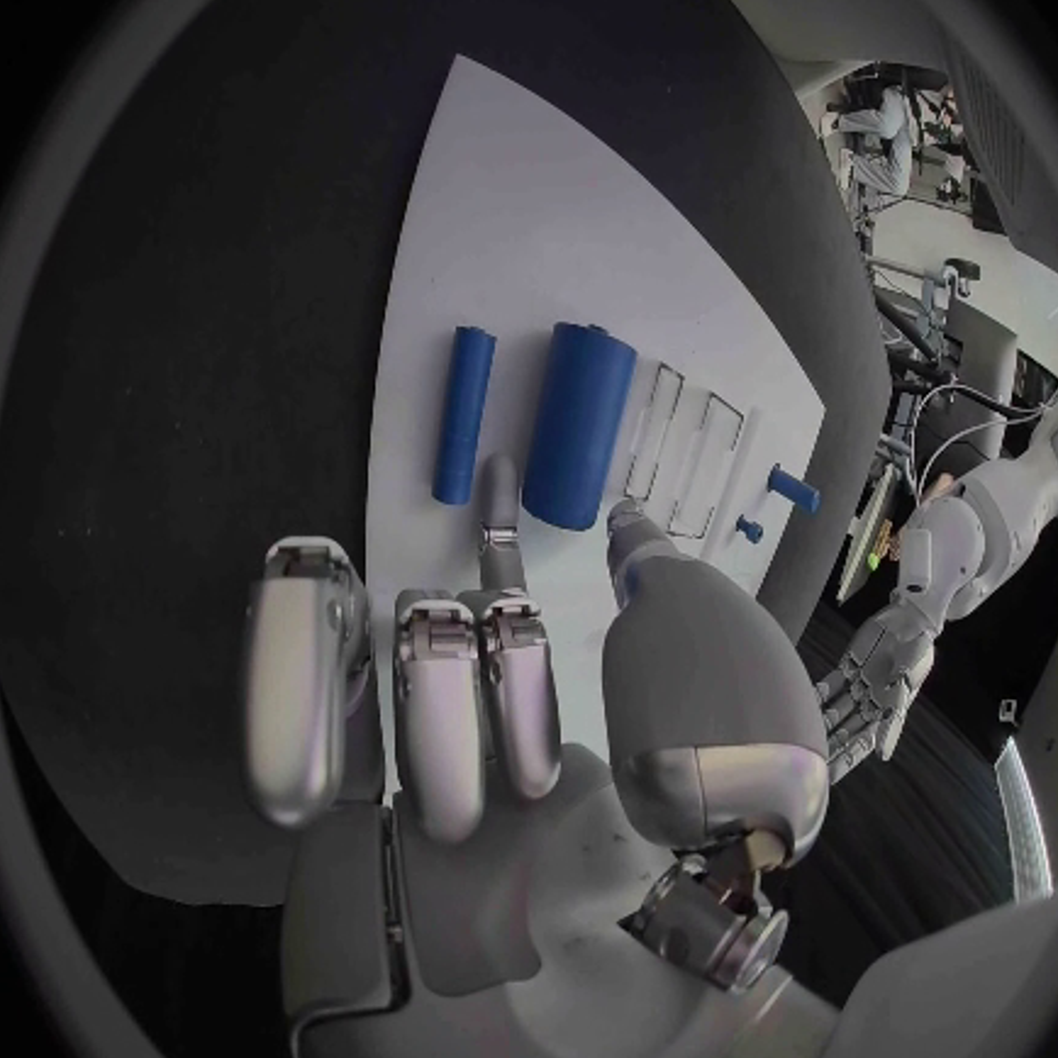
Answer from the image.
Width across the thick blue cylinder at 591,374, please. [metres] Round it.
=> 0.03
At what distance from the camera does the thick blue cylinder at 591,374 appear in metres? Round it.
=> 0.11
